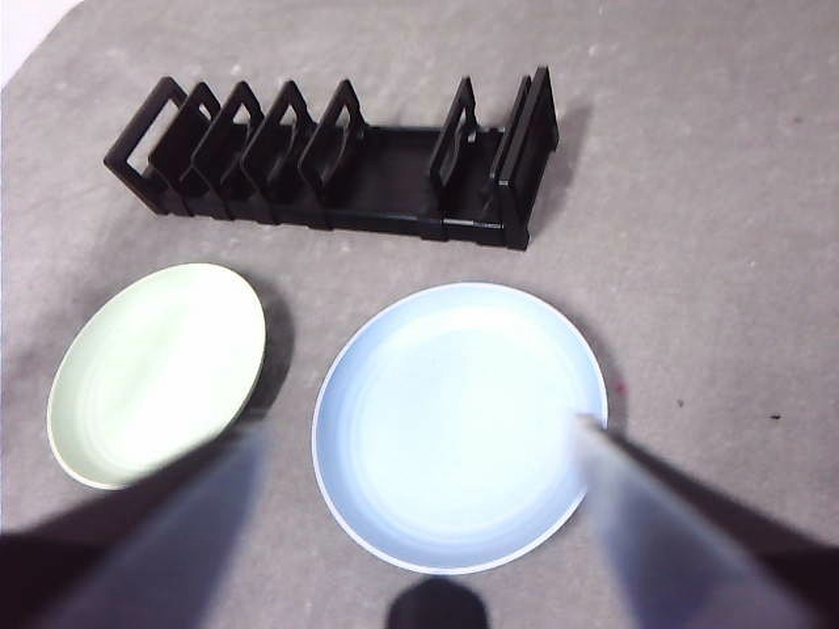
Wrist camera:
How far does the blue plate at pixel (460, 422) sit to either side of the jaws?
I need to move sideways to line up with the blue plate at pixel (460, 422), and the move is 22 millimetres to the right.
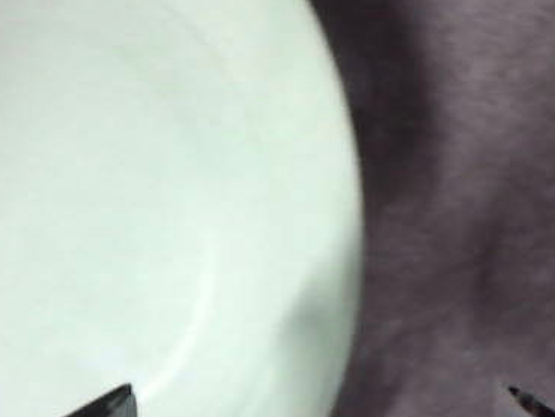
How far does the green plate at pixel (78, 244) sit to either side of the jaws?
I need to move sideways to line up with the green plate at pixel (78, 244), and the move is 68 millimetres to the left.
